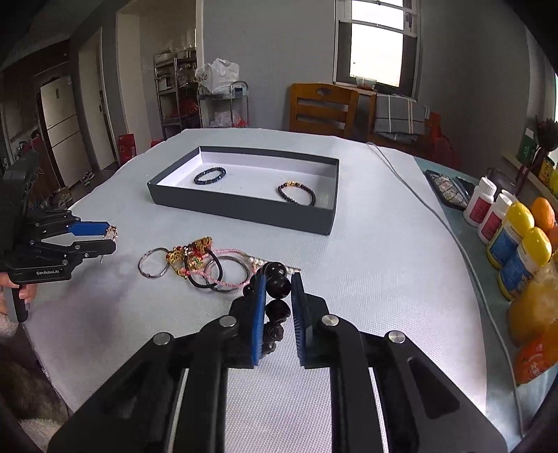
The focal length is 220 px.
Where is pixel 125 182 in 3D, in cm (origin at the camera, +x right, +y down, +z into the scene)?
(-34.8, -10.6, 40.0)

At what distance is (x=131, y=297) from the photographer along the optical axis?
19.1 cm

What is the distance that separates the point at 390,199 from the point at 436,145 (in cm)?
88.7

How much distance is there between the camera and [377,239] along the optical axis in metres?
0.267

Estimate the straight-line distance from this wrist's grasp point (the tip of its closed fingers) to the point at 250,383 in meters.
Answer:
0.091

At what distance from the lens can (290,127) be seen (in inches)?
48.76

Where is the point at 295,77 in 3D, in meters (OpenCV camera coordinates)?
(0.121, -0.933, 1.083)

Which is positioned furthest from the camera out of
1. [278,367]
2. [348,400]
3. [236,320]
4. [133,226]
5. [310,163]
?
[310,163]

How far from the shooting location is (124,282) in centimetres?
20.6

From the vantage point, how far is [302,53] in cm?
97.1

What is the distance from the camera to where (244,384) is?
0.138m

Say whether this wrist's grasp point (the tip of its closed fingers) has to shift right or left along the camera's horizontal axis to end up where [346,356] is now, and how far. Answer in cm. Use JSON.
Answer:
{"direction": "right", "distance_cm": 2.0}

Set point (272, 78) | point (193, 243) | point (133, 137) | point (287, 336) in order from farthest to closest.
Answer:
point (133, 137) > point (272, 78) > point (193, 243) > point (287, 336)

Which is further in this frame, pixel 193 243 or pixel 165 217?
pixel 165 217

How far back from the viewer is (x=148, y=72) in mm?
1646

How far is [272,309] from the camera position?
112 millimetres

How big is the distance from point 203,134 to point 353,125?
87.1 cm

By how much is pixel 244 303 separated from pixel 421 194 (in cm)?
42.1

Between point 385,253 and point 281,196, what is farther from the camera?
point 281,196

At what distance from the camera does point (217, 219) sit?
0.972 ft

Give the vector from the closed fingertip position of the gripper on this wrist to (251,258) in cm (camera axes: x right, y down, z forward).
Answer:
(-2.8, -0.4, 10.3)

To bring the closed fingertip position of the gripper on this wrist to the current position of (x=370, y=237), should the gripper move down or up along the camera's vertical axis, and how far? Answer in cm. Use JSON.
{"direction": "up", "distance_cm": 2.5}

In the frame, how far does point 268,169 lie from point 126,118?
230.9cm

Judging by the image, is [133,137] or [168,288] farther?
[133,137]

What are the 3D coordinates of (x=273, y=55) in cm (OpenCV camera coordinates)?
(-1.7, -106.9, 101.1)

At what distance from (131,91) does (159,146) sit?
6.509 ft

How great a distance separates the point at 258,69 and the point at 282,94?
23.7cm
